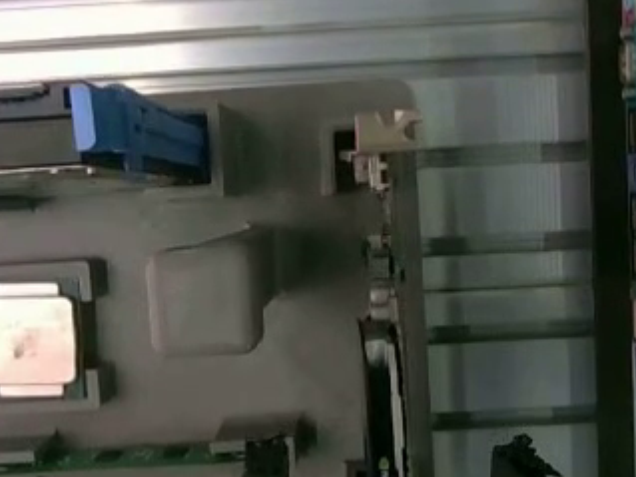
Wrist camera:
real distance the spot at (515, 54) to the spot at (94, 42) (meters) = 0.189
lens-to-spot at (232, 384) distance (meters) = 0.357
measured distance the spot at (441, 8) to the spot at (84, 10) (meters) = 0.160
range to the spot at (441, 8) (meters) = 0.345
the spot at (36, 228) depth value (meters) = 0.355
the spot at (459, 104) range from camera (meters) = 0.348
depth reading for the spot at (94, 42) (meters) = 0.357
